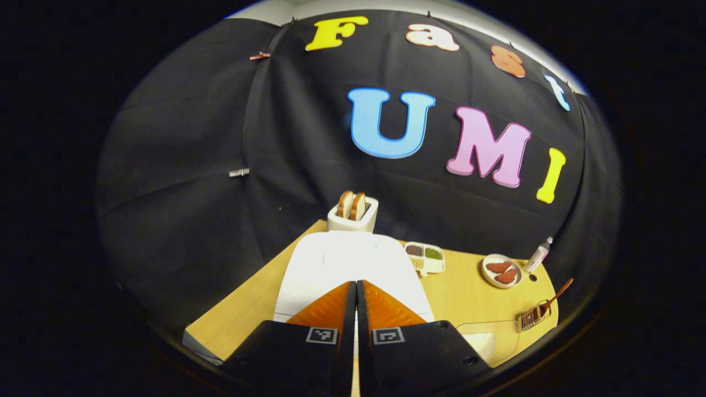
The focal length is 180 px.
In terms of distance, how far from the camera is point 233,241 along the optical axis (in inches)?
28.28

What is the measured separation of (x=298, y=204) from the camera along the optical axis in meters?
0.80

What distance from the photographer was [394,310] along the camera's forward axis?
0.10 meters

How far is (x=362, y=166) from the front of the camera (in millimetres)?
676

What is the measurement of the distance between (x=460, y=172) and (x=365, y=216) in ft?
1.34

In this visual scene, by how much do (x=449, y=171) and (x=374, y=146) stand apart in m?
0.31

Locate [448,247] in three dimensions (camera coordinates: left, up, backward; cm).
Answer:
(-42.5, -22.6, -68.7)

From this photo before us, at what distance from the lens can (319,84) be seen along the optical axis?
57.2 cm

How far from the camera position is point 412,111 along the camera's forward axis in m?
0.54

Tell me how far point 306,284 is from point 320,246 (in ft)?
0.38

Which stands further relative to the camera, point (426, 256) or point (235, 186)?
point (235, 186)

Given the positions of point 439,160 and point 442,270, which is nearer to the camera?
point 442,270

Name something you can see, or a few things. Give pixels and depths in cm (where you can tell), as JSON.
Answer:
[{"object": "clear rice container", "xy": [488, 340]}, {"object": "white rice cooker", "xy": [353, 261]}, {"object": "toaster", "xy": [352, 224], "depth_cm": 52.3}]

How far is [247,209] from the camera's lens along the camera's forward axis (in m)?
0.77

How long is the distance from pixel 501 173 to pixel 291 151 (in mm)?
879

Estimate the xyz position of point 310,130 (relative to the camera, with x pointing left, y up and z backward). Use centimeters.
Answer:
(17.5, 33.2, -64.9)

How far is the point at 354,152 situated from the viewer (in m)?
0.66

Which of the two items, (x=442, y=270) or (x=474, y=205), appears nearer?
(x=442, y=270)
